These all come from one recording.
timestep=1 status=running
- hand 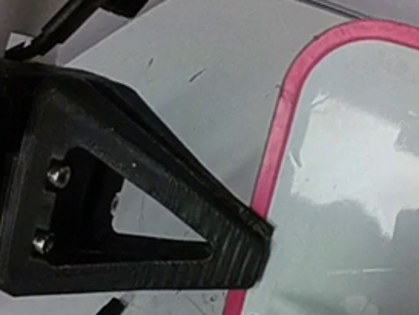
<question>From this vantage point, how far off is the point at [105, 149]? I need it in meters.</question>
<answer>0.146m</answer>
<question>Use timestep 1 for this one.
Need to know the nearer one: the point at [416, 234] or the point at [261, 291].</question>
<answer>the point at [416, 234]</answer>
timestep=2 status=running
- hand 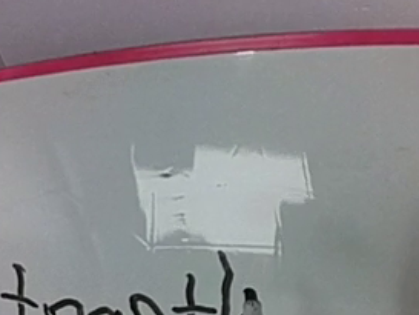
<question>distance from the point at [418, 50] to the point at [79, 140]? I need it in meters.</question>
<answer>0.129m</answer>
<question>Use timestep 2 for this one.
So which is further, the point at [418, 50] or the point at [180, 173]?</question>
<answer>the point at [180, 173]</answer>
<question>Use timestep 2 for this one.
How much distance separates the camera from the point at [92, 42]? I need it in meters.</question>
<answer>0.760m</answer>
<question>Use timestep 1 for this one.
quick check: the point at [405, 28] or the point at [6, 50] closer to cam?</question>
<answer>the point at [405, 28]</answer>
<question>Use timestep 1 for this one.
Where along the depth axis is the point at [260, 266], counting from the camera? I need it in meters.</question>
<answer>0.150m</answer>
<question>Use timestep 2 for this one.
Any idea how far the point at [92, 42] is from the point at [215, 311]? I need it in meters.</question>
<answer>0.636m</answer>
